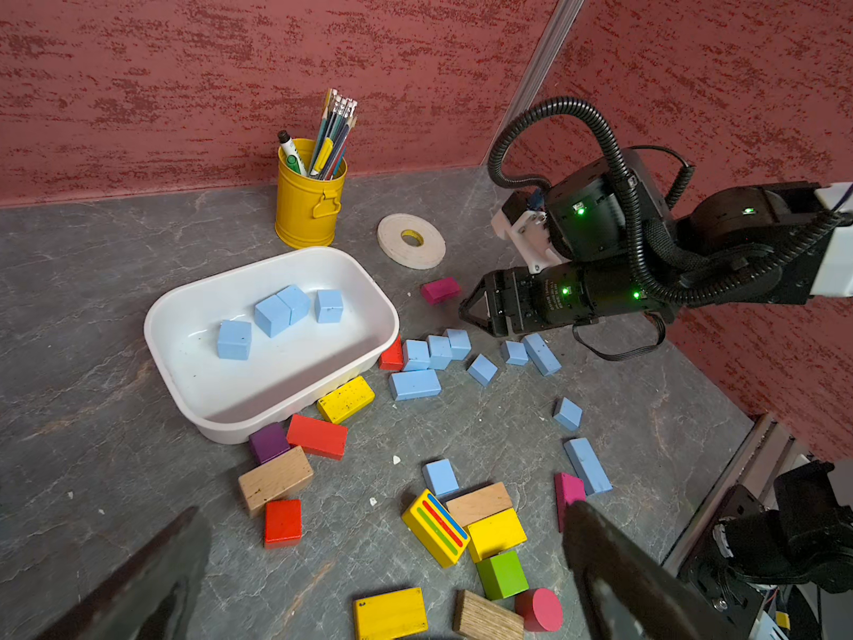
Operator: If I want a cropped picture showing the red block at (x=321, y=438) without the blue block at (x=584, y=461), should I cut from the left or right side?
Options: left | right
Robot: right
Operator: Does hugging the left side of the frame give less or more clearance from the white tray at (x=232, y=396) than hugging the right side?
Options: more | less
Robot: less
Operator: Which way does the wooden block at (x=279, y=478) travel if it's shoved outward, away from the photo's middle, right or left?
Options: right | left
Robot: left
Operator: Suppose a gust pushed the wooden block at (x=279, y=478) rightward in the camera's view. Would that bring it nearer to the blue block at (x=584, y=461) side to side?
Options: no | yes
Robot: yes
